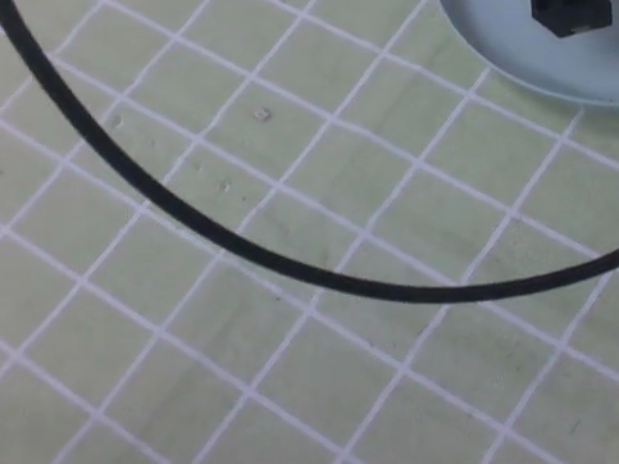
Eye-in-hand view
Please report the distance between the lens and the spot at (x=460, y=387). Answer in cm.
About 44.3 centimetres.
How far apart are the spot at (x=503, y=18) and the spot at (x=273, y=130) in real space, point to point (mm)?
About 114 millimetres.
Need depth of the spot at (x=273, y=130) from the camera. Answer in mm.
About 521 millimetres.
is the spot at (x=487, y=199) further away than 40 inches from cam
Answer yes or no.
No.
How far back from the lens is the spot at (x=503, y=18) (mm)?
About 510 millimetres.
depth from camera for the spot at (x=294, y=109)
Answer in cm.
About 52.3 centimetres.
